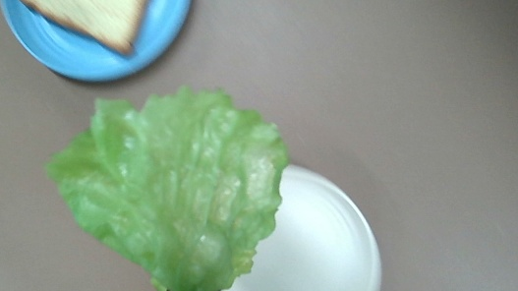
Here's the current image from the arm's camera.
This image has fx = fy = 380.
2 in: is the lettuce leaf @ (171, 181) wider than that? yes
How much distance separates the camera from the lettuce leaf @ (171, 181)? approximately 13.9 cm
